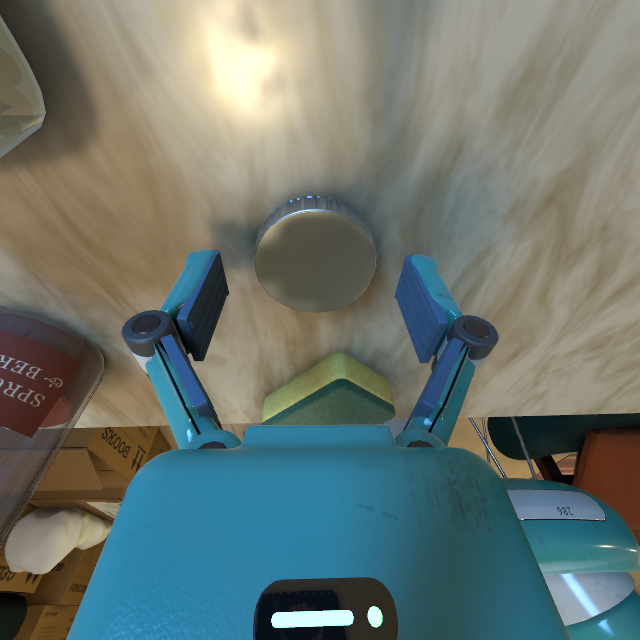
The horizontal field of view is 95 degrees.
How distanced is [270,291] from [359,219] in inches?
2.29

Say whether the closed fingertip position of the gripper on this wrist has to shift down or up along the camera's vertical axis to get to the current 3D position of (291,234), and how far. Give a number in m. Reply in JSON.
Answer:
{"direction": "up", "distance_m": 0.020}

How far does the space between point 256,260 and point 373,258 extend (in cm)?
5.7

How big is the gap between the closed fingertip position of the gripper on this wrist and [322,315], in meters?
0.056

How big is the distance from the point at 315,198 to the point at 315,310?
6.0cm

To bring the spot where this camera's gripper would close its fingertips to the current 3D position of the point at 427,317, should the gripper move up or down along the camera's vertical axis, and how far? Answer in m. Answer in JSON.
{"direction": "down", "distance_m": 0.017}

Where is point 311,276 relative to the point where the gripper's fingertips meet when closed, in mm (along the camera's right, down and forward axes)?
(-1, -4, 13)

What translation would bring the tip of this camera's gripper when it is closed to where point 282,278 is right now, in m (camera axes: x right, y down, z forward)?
(-0.016, -0.003, 0.013)

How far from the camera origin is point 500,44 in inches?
3.93

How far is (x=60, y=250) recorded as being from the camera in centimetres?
15.1

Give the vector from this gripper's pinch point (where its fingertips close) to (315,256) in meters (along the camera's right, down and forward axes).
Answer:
(0.001, -0.012, 0.005)

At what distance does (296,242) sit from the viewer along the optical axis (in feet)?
0.441

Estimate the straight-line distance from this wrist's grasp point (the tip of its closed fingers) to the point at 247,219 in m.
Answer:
0.045

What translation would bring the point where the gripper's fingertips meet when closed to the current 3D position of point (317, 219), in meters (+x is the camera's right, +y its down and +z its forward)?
(0.002, -0.026, -0.008)

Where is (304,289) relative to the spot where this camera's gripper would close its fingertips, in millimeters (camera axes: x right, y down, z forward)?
(-5, 2, 19)

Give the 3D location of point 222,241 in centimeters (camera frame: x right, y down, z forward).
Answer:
(-5.0, -4.0, 15.0)

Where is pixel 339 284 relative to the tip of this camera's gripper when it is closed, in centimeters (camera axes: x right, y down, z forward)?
(1.3, 0.0, 1.7)

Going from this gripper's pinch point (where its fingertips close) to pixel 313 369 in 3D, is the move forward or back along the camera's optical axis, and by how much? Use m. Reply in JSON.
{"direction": "forward", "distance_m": 0.086}

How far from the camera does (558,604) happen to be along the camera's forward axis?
0.430 m

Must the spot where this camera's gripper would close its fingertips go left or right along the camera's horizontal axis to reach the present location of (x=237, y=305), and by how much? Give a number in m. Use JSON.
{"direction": "left", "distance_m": 0.048}
